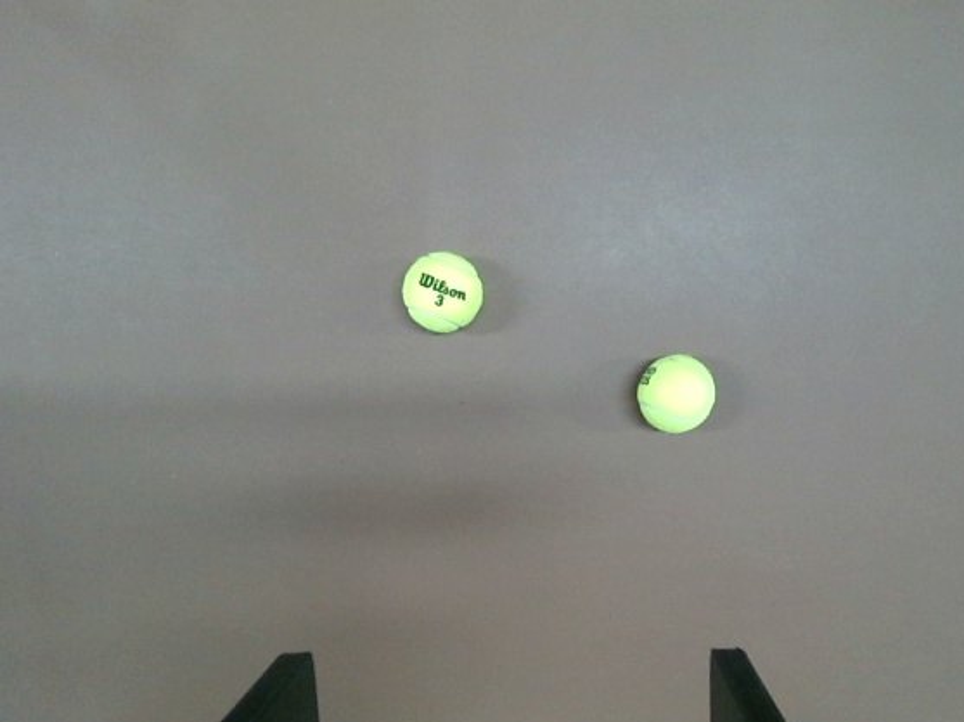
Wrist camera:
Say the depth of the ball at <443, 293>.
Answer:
0.556 meters.
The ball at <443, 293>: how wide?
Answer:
0.067 meters.
